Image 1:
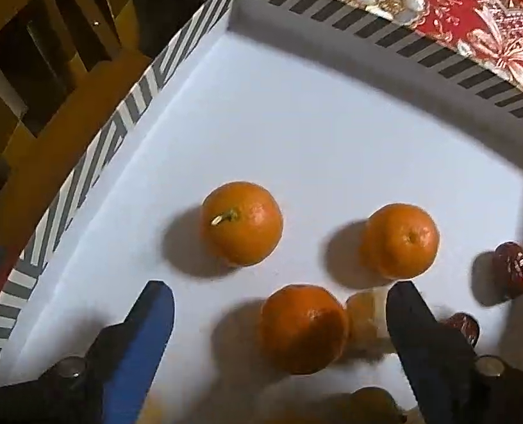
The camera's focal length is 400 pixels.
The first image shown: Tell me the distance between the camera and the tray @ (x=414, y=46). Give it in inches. 7.0
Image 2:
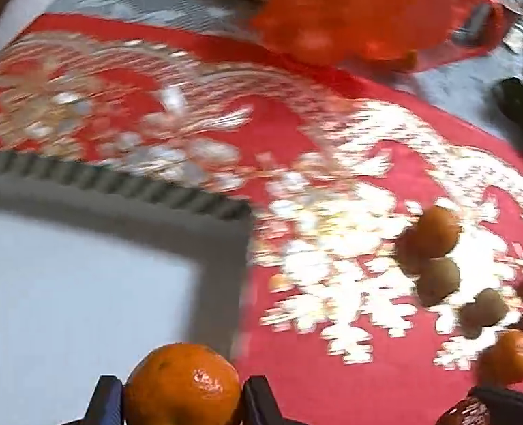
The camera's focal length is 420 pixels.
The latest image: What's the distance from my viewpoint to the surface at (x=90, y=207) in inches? 8.0
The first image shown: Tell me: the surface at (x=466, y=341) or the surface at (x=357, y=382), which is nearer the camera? surface at (x=466, y=341)
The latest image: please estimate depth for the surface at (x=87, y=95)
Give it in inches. 10.5
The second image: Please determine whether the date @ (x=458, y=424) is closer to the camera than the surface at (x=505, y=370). Yes.
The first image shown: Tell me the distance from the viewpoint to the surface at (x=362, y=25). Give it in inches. 7.2
